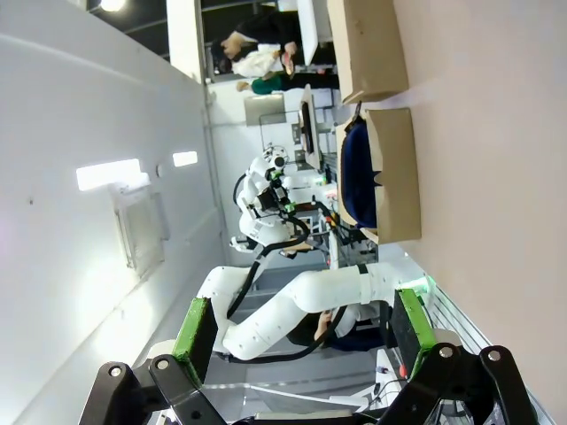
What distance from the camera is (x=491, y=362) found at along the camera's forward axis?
0.09 meters

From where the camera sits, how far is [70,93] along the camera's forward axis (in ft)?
6.30

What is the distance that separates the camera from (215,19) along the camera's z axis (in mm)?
5179

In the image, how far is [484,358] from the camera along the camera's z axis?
89mm

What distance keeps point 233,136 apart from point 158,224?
275.4cm

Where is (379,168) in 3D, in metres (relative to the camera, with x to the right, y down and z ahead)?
(0.167, -0.088, 0.540)

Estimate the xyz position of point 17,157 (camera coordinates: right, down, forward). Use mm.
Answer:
(-1562, -363, 1404)

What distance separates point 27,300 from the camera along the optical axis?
1.39m

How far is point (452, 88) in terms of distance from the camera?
368 mm

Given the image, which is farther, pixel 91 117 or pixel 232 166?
pixel 232 166

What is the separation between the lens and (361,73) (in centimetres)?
50.8

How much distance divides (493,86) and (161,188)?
3633 mm

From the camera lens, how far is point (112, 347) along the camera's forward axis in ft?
6.95

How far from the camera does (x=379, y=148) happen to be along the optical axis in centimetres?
53.3

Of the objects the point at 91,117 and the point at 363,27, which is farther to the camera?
the point at 91,117

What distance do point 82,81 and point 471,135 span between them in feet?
8.90

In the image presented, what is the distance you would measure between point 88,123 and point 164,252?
65.90 inches

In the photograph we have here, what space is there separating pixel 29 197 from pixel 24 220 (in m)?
0.16

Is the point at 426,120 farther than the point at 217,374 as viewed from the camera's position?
No

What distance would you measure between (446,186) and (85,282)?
2.30m

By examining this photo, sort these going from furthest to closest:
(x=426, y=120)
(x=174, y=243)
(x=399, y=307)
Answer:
(x=174, y=243) → (x=426, y=120) → (x=399, y=307)

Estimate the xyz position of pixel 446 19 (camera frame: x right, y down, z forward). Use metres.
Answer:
(0.214, -0.264, 0.329)

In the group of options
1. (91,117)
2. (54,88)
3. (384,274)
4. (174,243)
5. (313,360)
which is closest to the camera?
(384,274)
